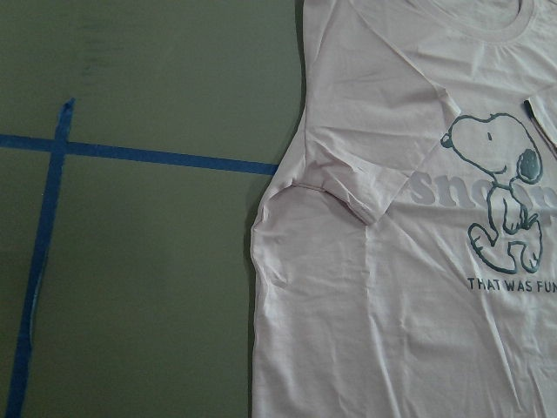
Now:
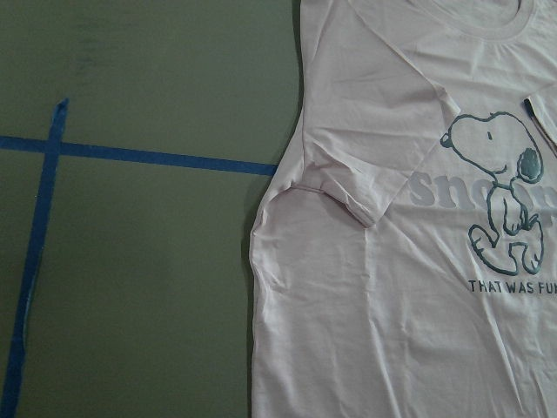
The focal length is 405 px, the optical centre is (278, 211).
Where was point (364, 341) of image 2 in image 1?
[364, 337]
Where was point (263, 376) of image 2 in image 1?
[263, 369]
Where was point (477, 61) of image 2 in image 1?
[477, 62]
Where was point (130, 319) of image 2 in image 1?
[135, 312]
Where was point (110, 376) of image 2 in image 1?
[114, 368]
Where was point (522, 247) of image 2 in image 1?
[521, 246]
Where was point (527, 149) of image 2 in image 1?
[527, 150]
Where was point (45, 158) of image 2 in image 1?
[52, 157]
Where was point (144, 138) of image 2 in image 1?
[149, 135]
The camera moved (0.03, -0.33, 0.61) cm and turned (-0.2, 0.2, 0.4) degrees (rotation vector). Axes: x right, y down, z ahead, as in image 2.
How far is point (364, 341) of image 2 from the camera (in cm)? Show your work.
In image 1: (364, 337)
Lens distortion: small
Corrected for the turn = (364, 337) rotated by (0.2, -0.2, -0.4) degrees = (363, 335)
Disparity in y = 335 - 341 = -6 px, too small to triangulate
Depth ≈ 32.1 cm
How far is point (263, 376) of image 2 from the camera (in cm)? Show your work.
In image 1: (263, 369)
Lens distortion: small
Corrected for the turn = (263, 369) rotated by (0.2, -0.2, -0.4) degrees = (263, 367)
Disparity in y = 367 - 376 = -9 px, too small to triangulate
Depth ≈ 29.5 cm
